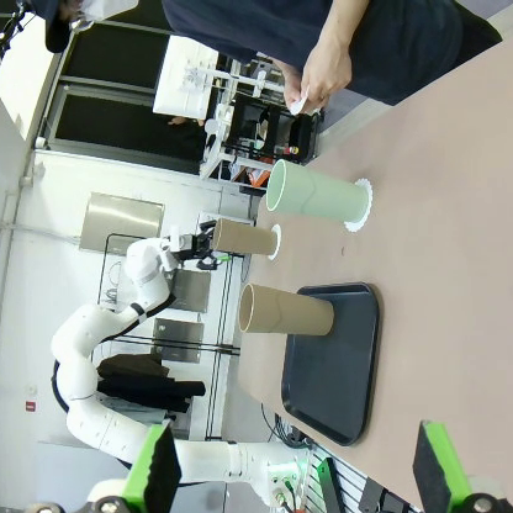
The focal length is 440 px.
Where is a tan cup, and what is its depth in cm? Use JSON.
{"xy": [268, 311], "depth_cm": 74.2}
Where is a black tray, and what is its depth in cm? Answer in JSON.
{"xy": [328, 370], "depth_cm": 78.9}
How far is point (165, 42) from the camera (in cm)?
449.0
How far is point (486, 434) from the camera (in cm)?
42.8
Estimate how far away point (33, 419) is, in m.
4.135
